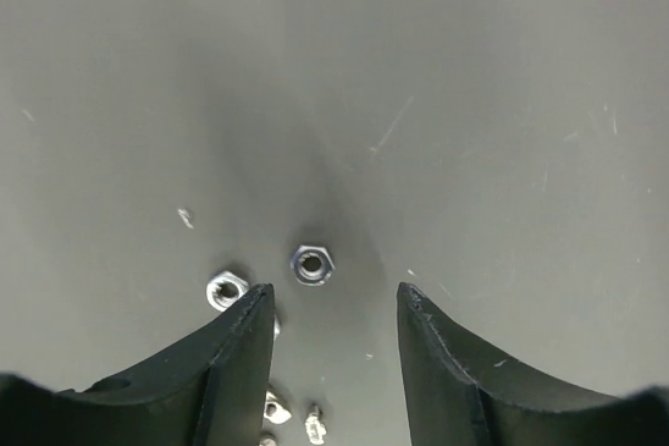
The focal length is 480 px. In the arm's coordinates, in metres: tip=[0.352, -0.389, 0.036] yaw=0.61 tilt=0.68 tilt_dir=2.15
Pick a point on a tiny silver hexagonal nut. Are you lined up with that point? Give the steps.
Tiny silver hexagonal nut: pixel (313, 264)
Going straight down, the gripper lands at: (333, 281)
Offset right in the picture ≈ -0.006 m
Offset up in the picture ≈ 0.007 m
Picture right, in the arm's axes = (cos(yaw), sin(yaw)) = (cos(0.61), sin(0.61)) = (0.820, 0.573)
Picture up, in the arm's axes = (-sin(yaw), cos(yaw)) = (-0.573, 0.820)
Move = offset right * picture right + offset up * picture up = -0.006 * (0.820, 0.573) + 0.007 * (-0.573, 0.820) = (-0.009, 0.002) m
Goal = tip + move = (0.352, -0.389) + (-0.009, 0.002) = (0.343, -0.387) m
Length of the move = sqrt((-0.009)^2 + 0.002^2) = 0.009 m
Lined up (within 0.02 m)? 0.009 < 0.02, so yes
